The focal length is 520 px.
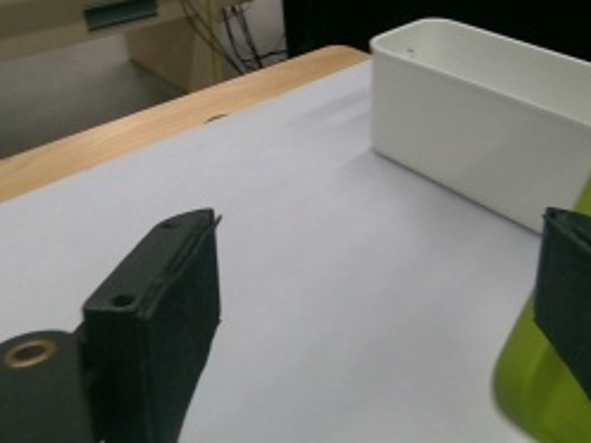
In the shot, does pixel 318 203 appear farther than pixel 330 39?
No

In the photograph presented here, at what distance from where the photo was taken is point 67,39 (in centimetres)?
139.7

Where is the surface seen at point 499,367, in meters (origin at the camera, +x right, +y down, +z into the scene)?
(0.063, 0.045, 0.156)

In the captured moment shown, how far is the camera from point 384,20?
4.037 feet

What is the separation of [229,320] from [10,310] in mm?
128

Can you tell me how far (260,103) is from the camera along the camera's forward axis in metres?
0.512

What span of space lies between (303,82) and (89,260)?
0.341 m

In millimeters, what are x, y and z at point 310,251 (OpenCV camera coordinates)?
(11, 20, 348)

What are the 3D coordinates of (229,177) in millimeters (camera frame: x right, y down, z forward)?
(-51, -35, 415)

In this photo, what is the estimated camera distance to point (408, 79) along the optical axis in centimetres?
36.9

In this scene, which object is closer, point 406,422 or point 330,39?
point 406,422

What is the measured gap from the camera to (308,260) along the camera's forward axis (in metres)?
0.341

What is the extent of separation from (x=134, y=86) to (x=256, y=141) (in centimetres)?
162.3

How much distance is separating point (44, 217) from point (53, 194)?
0.028m

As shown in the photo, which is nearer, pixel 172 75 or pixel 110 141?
pixel 110 141

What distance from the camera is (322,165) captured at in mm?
426

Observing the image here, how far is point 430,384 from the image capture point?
0.878ft

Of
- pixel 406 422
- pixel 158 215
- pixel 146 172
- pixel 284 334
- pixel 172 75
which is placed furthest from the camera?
pixel 172 75

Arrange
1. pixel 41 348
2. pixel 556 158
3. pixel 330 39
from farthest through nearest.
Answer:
pixel 330 39 → pixel 556 158 → pixel 41 348

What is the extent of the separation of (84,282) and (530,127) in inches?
11.61

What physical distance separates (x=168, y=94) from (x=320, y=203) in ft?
5.348

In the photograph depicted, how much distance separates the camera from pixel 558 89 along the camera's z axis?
0.378m

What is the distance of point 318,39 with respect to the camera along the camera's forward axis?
1.428 metres
